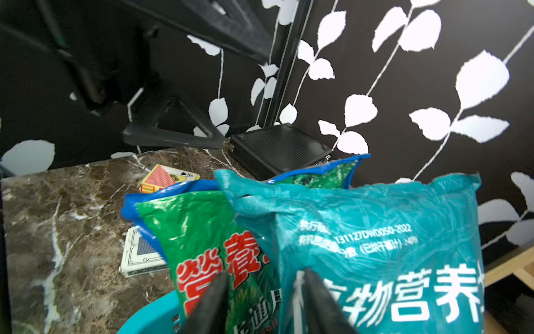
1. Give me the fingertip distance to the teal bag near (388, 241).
About 61 mm from the teal bag near (388, 241).
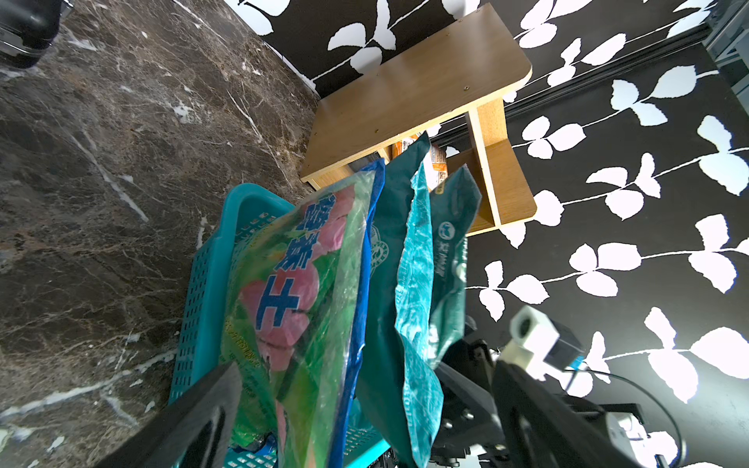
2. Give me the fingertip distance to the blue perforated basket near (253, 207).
About 201 mm from the blue perforated basket near (253, 207).
